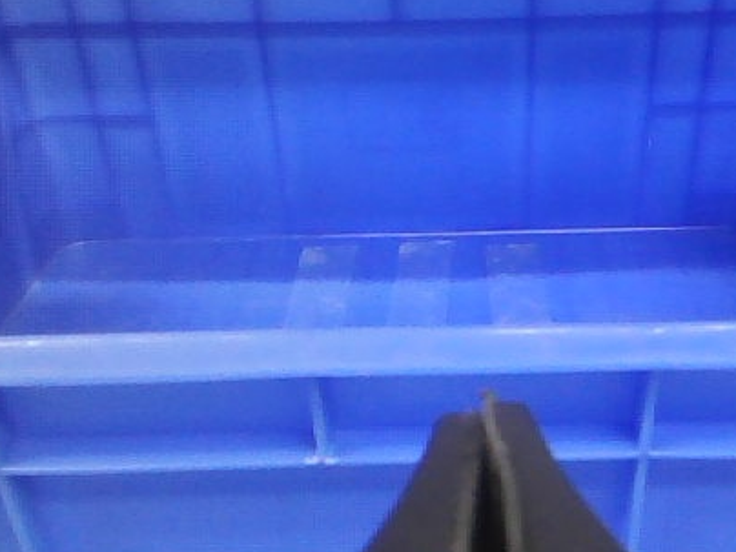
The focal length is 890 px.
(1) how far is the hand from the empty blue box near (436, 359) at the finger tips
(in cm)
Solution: Estimated at 6.0 centimetres.
